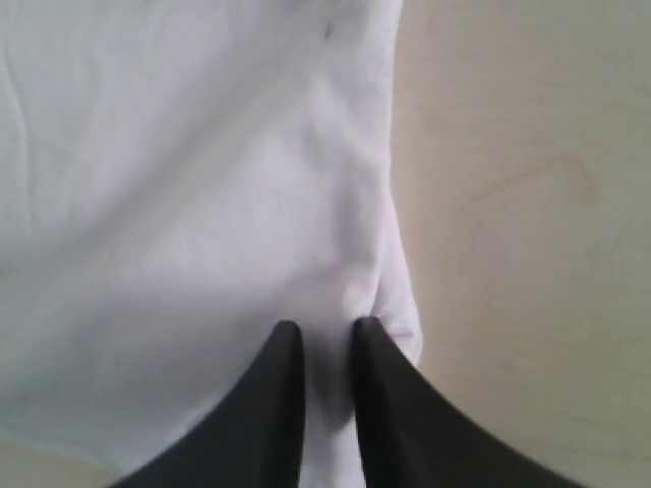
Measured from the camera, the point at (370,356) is 4 inches away.
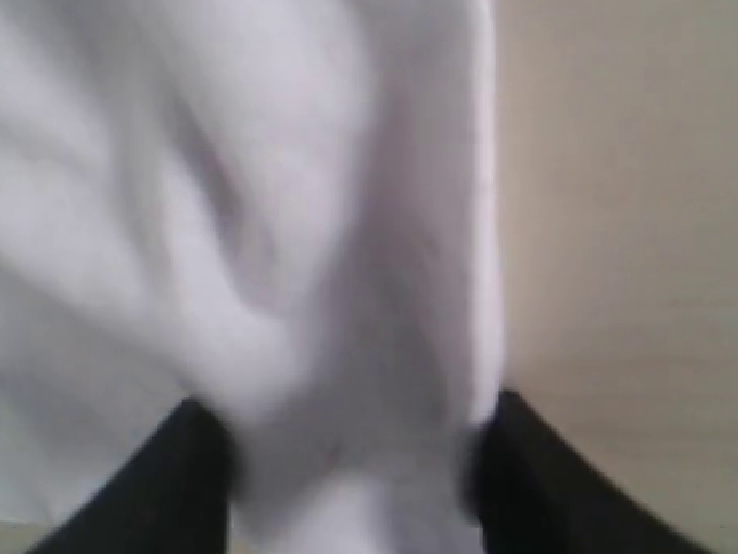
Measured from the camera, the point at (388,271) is 4 inches away.
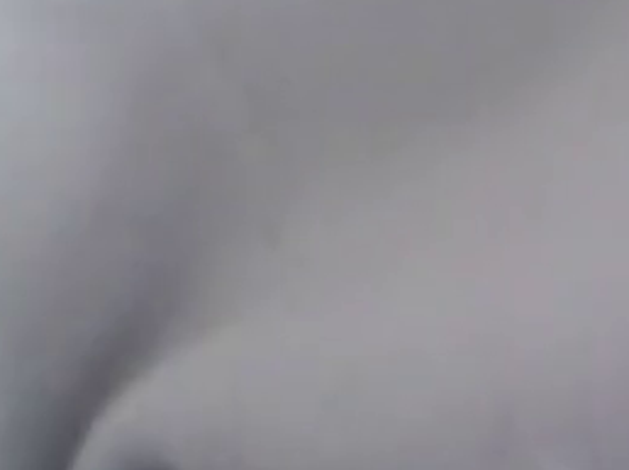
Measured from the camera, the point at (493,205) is 4 inches away.
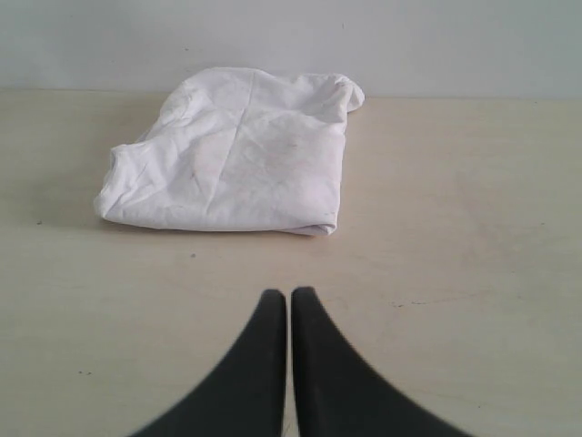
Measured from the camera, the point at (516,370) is 12 inches away.
